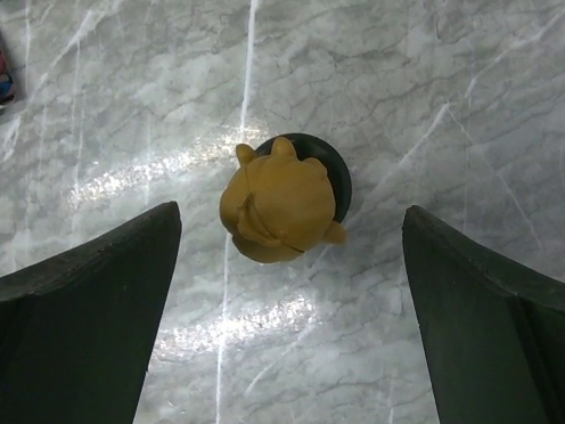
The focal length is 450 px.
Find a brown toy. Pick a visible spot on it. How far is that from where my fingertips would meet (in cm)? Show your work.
Where the fingertips would meet: at (287, 217), depth: about 14.9 cm
Brown toy: at (278, 201), depth: about 13.5 cm
Forward = object depth - fingertip depth = 13.5 - 14.9 = -1.4 cm
Right of the fingertips: about -0.2 cm
Down from the fingertips: about -0.7 cm
Distance = sqrt(forward^2 + right^2 + down^2) = sqrt((-1.4)^2 + (-0.2)^2 + (-0.7)^2) = 1.6 cm
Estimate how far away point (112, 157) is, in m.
0.20
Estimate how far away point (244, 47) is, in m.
0.19
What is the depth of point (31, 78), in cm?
20.5
